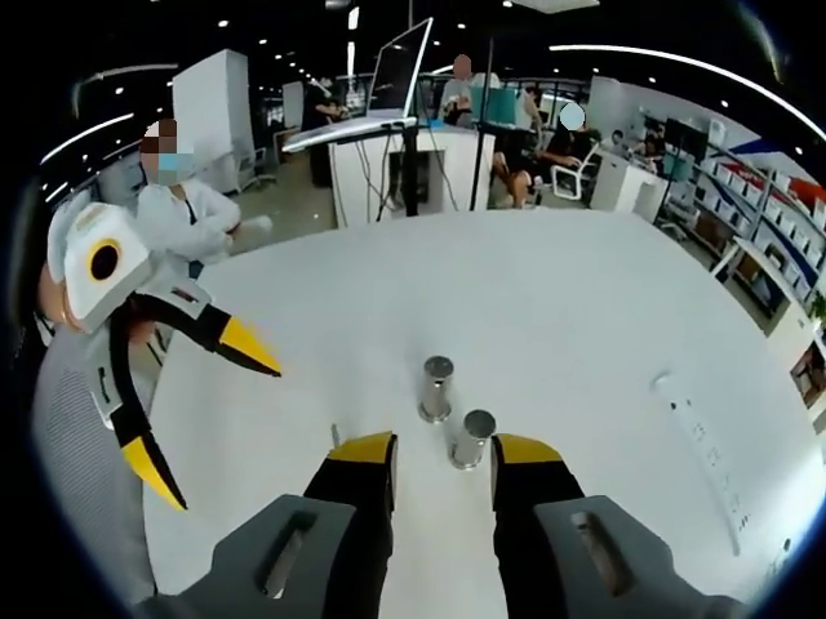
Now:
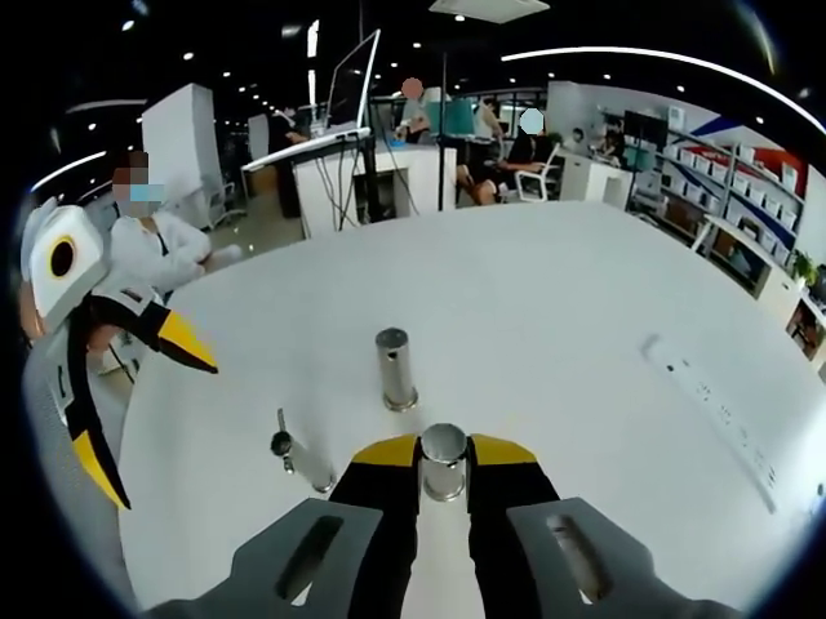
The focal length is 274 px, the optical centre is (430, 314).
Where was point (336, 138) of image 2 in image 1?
[381, 126]
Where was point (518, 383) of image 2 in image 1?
[537, 405]
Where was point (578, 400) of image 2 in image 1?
[587, 426]
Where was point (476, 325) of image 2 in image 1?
[507, 343]
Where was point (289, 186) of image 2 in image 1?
[322, 155]
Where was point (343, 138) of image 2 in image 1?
[389, 127]
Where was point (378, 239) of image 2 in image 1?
[416, 234]
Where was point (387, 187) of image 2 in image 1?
[422, 165]
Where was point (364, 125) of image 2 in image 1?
[410, 115]
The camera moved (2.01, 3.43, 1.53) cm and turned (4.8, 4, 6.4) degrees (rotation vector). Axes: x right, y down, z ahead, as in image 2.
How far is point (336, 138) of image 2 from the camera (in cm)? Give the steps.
Match in image 1: (381, 126)
Lens distortion: too large to triangulate
Depth ≈ 42.5 cm
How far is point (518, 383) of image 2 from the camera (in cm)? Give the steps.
Match in image 1: (537, 405)
Lens distortion: too large to triangulate
Depth ≈ 20.7 cm
